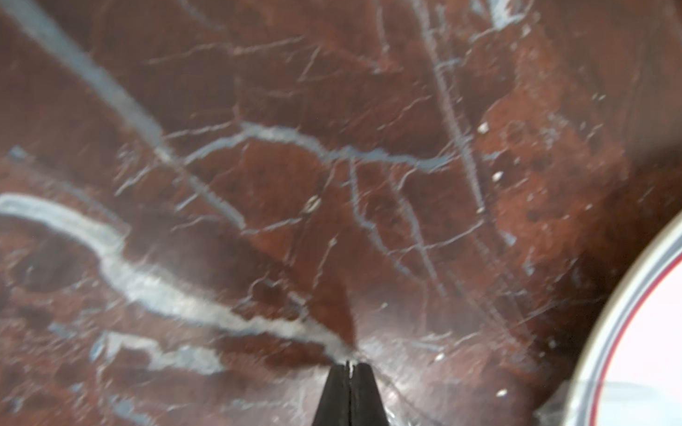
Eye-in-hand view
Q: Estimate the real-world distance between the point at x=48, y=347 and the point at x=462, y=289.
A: Around 127 mm.
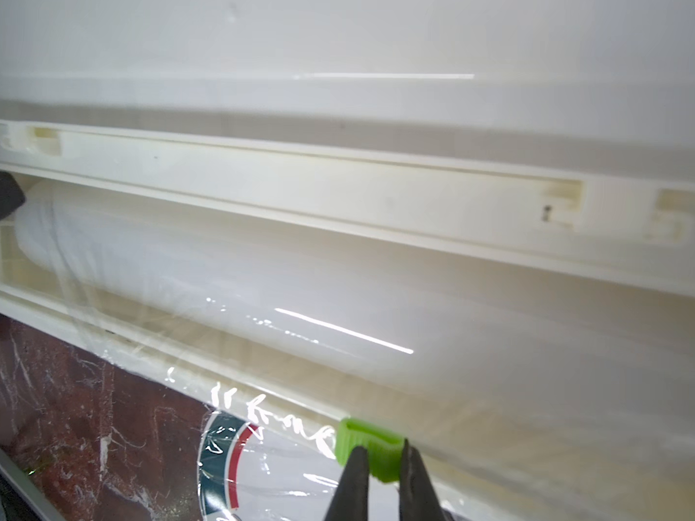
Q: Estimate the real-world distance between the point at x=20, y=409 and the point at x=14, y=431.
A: Around 35 mm.
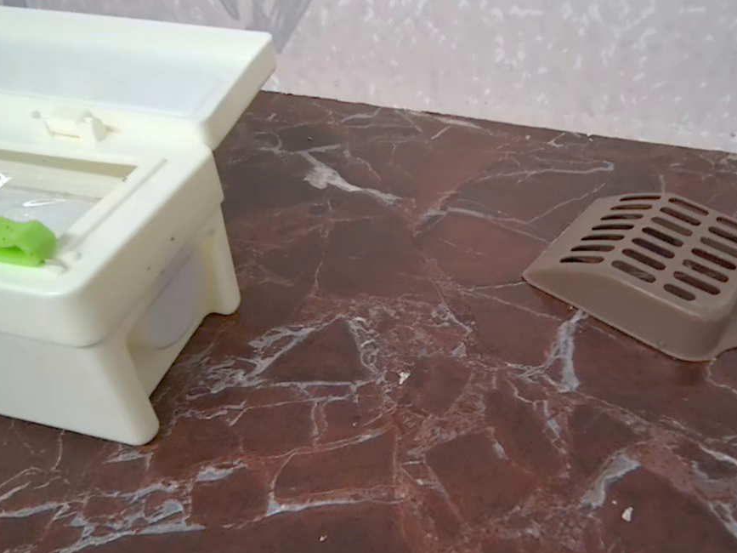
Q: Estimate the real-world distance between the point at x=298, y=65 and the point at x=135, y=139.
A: Around 253 mm.
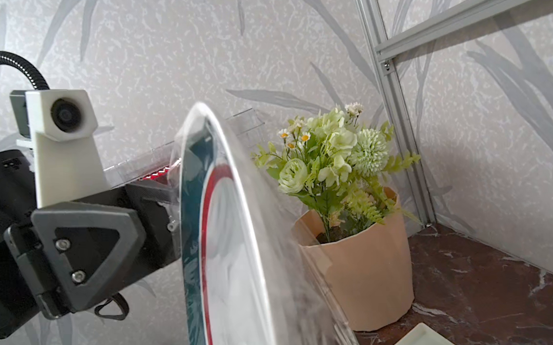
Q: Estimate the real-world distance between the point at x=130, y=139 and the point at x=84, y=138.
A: Around 477 mm.
